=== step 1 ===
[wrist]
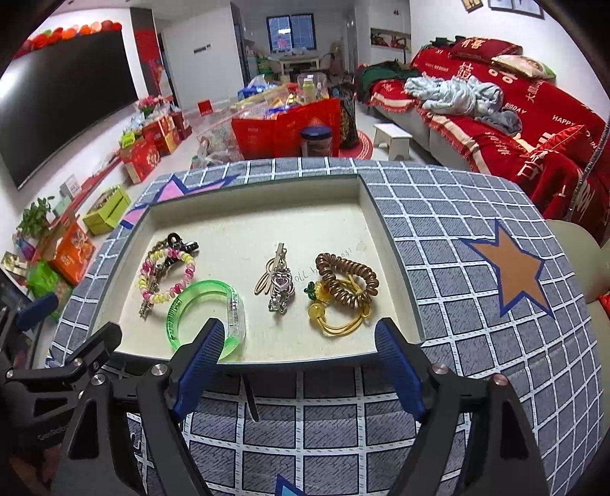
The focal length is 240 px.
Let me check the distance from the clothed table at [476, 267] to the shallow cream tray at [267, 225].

The estimated distance from the shallow cream tray at [267, 225] to the clothed table at [476, 267] is 24.3 cm.

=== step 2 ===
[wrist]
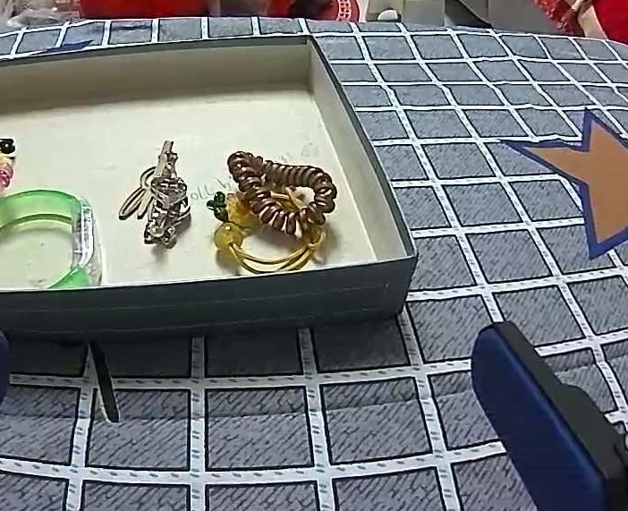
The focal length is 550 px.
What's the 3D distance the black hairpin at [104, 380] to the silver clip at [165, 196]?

The segment joining the black hairpin at [104, 380] and the silver clip at [165, 196] has a length of 9.6 cm.

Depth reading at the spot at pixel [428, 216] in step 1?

Seen from the camera, the spot at pixel [428, 216] in step 1 lies at a depth of 25.9 cm.

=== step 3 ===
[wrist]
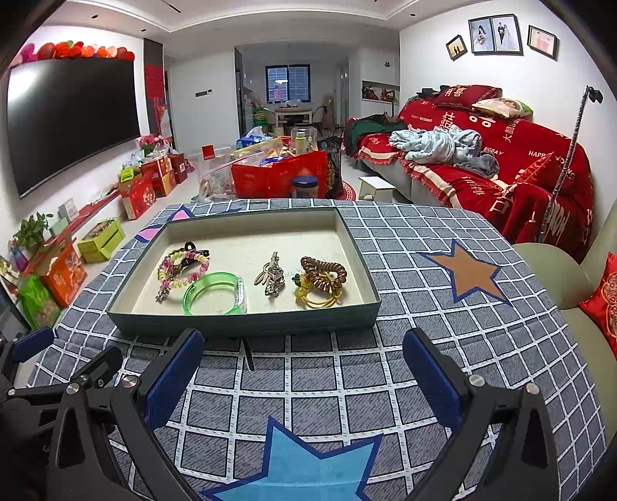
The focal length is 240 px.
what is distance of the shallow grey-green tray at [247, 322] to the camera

The camera depth at the shallow grey-green tray at [247, 322] is 20.3 cm.

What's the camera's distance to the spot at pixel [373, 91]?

From where the picture was taken, the spot at pixel [373, 91] is about 357.4 cm away.

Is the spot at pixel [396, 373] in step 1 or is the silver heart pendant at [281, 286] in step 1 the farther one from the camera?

Of the spot at pixel [396, 373] in step 1 and the silver heart pendant at [281, 286] in step 1, the more remote from the camera is the silver heart pendant at [281, 286] in step 1.

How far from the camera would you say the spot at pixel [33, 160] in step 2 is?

The distance between the lens and the spot at pixel [33, 160] in step 2 is 28.9 cm.

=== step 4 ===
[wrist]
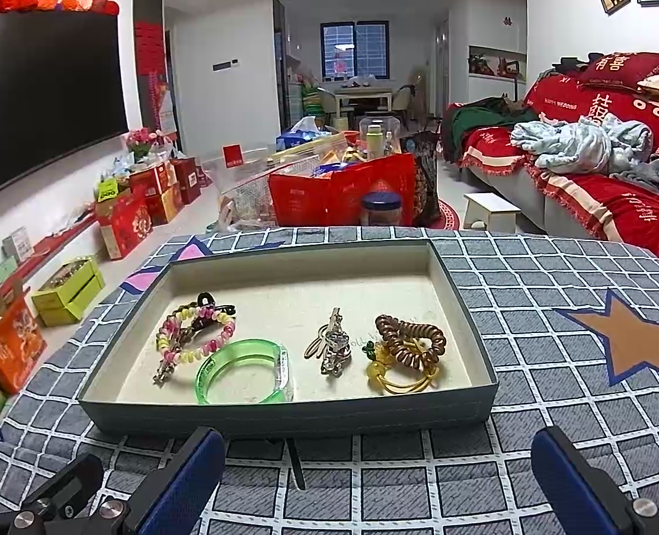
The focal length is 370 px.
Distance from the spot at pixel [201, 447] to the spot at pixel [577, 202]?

The 3D distance between the spot at pixel [577, 202] and the spot at pixel [201, 447] comes to 139.6 cm.

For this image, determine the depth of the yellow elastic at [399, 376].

From the viewpoint of this photo, the yellow elastic at [399, 376] is 24.5 cm away.

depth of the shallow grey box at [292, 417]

Seen from the camera, the shallow grey box at [292, 417] lies at a depth of 20.0 cm.

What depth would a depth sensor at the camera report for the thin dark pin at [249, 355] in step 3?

The camera sees the thin dark pin at [249, 355] in step 3 at a depth of 20.3 cm.

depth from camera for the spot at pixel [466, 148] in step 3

The spot at pixel [466, 148] in step 3 has a depth from the camera of 116.7 cm.

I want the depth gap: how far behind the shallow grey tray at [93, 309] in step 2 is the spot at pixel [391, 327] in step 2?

The range offset of the spot at pixel [391, 327] in step 2 beyond the shallow grey tray at [93, 309] in step 2 is 3.6 cm.

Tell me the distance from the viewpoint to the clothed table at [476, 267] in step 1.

The clothed table at [476, 267] in step 1 is at a depth of 20.2 cm.

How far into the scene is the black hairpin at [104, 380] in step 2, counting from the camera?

The black hairpin at [104, 380] in step 2 lies at roughly 20.1 cm from the camera.

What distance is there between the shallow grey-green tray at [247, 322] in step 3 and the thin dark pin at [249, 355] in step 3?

The 3D distance between the shallow grey-green tray at [247, 322] in step 3 and the thin dark pin at [249, 355] in step 3 comes to 3.2 cm.

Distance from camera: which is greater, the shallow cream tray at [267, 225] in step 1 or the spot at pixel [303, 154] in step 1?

Between the shallow cream tray at [267, 225] in step 1 and the spot at pixel [303, 154] in step 1, the greater distance from the camera belongs to the spot at pixel [303, 154] in step 1.

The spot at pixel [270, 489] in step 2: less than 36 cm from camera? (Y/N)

Y.

